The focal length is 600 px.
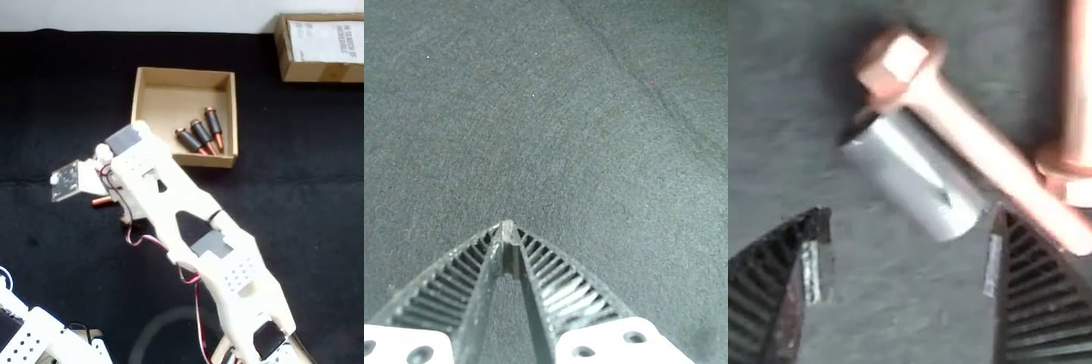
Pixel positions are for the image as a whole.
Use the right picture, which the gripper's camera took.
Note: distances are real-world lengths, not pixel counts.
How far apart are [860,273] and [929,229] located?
0.035 meters

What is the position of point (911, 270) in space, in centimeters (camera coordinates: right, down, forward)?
(0.0, 2.8, 19.3)

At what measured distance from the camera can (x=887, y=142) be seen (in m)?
0.150

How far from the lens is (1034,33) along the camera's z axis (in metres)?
0.153

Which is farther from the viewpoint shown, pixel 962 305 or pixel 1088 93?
pixel 962 305

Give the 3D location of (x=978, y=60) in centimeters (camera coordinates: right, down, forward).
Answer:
(1.8, -3.2, 15.6)

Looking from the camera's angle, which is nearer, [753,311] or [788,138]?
[753,311]

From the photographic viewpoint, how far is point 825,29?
15.0 cm

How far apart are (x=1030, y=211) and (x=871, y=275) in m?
0.056

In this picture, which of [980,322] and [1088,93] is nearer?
[1088,93]

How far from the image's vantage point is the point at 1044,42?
15.4 centimetres

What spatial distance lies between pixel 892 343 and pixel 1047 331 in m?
0.118

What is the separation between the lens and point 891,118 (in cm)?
14.9

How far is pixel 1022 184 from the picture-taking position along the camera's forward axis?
16.4cm

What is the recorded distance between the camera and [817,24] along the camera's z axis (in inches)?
5.86

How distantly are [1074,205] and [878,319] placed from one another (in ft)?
0.254

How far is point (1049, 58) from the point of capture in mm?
156
